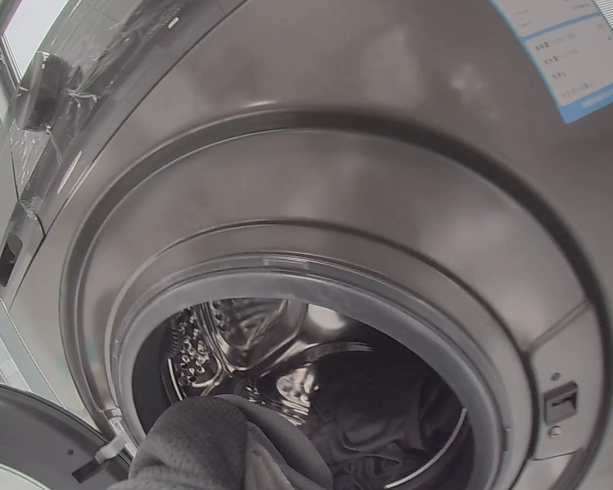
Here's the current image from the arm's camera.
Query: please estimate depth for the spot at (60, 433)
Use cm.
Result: About 17 cm from the camera.
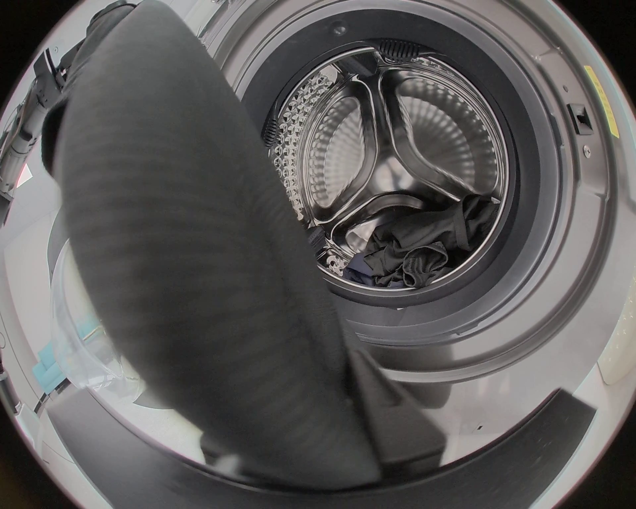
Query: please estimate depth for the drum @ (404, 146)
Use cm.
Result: About 29 cm from the camera.
